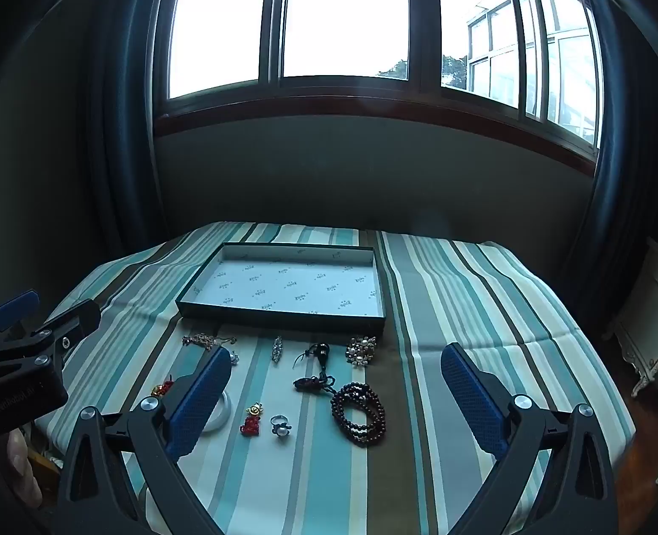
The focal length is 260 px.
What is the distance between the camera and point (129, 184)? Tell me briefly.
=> Measured from the camera, point (129, 184) is 70.8 cm away.
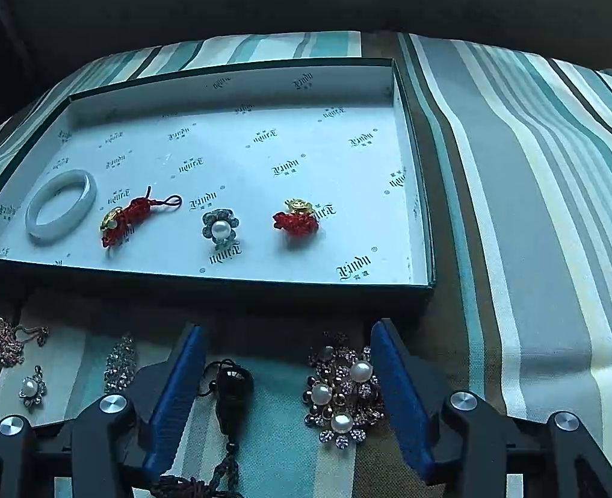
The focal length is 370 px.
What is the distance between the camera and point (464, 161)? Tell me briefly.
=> Measured from the camera, point (464, 161) is 23.9 cm away.
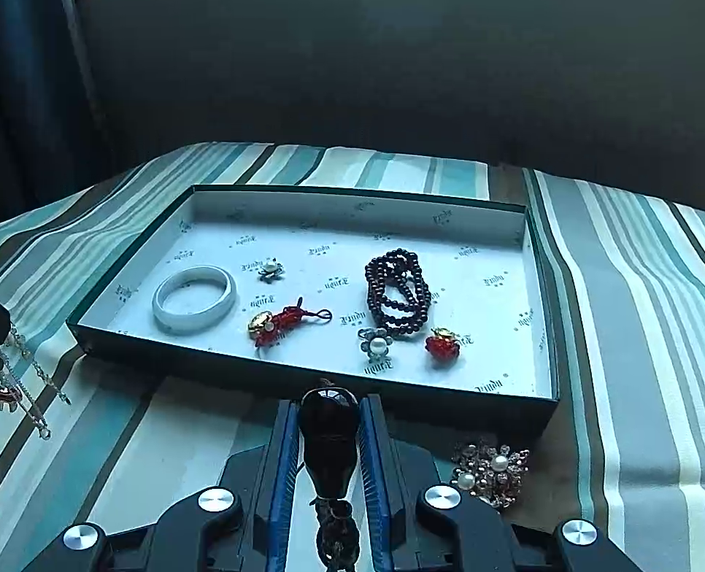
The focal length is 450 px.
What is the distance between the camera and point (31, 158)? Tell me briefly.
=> Measured from the camera, point (31, 158) is 71.4 cm away.
